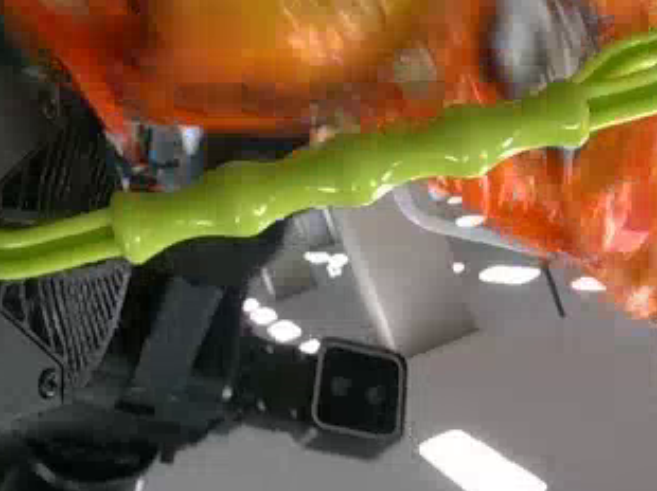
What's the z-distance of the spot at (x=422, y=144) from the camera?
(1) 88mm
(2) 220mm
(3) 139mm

(3)

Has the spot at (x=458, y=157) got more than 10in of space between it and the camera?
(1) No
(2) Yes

(1)

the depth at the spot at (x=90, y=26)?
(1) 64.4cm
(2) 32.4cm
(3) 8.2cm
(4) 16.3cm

(4)

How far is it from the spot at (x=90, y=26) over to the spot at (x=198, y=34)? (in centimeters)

2.1cm

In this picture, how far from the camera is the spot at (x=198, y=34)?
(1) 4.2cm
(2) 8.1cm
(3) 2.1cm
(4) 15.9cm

(4)

